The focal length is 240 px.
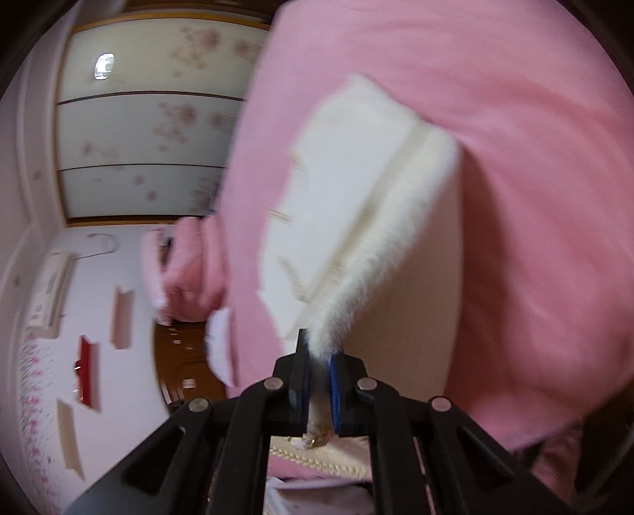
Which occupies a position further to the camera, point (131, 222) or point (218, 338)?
point (131, 222)

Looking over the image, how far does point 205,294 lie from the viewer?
1.316 m

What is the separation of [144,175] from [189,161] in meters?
0.467

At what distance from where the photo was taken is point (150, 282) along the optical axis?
1202 mm

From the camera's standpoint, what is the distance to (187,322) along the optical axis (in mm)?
1438

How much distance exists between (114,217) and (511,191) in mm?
2867

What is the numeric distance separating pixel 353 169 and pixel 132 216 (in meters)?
2.584

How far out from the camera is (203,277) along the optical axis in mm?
1299

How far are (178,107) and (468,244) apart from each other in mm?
2118

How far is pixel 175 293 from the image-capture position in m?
1.221

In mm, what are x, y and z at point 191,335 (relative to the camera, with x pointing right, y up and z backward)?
(-811, -407, -1395)

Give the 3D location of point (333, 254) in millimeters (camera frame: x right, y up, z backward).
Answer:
(26, 28, -370)

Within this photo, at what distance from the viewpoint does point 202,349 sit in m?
1.364

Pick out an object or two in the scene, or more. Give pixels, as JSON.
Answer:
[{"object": "jacket", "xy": [356, 190]}, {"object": "wall", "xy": [99, 274]}]

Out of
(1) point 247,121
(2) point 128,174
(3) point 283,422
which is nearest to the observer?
(3) point 283,422

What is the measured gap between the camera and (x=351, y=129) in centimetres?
32.1

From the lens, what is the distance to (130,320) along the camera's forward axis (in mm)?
1370

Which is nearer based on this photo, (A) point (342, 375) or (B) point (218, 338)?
(A) point (342, 375)
